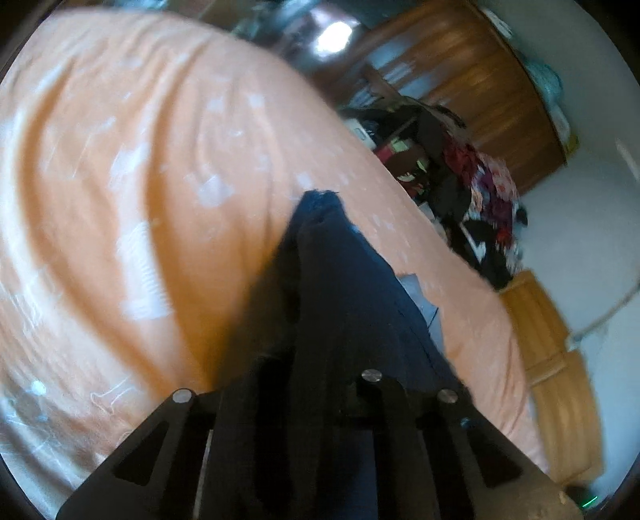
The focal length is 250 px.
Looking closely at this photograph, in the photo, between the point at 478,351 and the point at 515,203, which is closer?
the point at 478,351

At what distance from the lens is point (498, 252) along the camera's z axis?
127.8cm

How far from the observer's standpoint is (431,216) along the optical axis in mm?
1329

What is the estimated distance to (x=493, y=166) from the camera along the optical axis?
1.38m

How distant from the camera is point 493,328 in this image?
0.78 m

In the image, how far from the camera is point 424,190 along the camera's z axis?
142.3 cm

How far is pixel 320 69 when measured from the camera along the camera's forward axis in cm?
143.6

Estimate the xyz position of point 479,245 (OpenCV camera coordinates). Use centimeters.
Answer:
(97.7, -12.2, 126.3)

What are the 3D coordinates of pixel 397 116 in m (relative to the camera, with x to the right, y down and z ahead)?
(0.475, -0.892, 1.222)

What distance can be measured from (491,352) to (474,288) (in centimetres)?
40.2

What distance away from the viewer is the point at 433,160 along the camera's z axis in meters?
1.28

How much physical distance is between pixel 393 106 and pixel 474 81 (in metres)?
0.94

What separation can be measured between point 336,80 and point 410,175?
0.93 meters

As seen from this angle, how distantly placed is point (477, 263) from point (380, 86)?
1.41 meters

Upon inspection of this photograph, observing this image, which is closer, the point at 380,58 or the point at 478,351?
the point at 478,351

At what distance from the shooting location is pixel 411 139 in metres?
1.29
